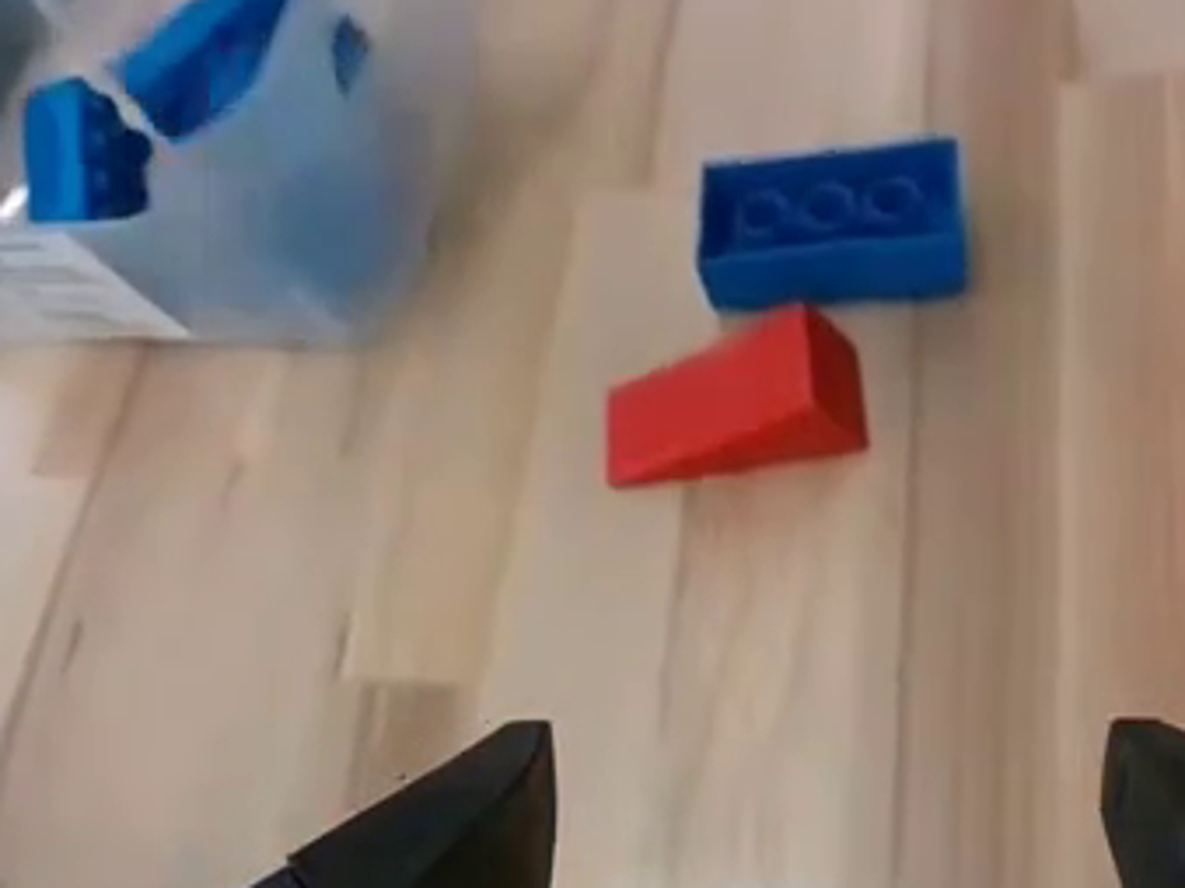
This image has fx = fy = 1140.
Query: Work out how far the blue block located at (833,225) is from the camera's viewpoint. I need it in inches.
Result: 10.7 inches
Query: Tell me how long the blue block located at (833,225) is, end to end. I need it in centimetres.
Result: 6.4 centimetres
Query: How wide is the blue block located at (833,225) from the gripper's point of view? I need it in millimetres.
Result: 37 millimetres
